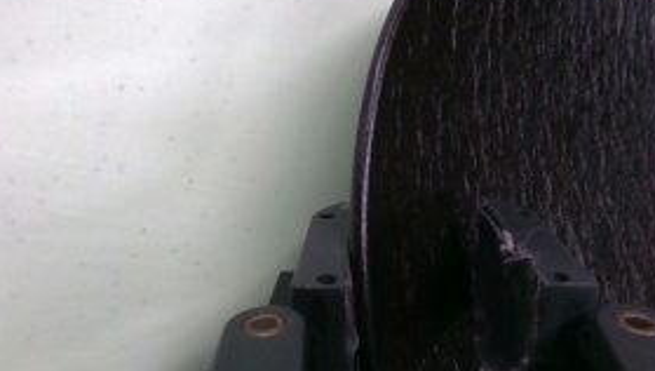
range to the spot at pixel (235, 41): 12 centimetres
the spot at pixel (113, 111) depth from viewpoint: 11 centimetres
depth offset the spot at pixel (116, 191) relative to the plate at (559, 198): -4 centimetres
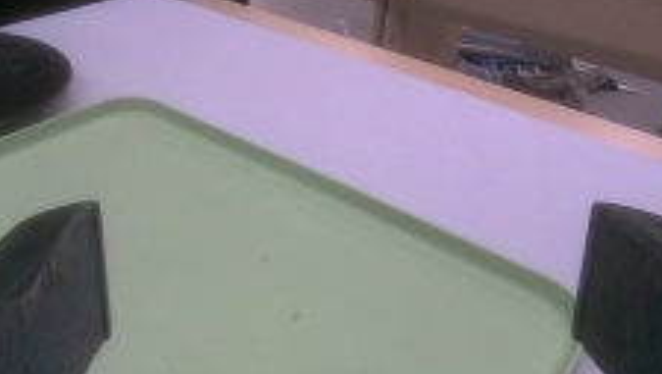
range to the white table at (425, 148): 50 centimetres
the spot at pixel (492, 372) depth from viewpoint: 31 centimetres
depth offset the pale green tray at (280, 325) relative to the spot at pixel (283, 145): -16 centimetres
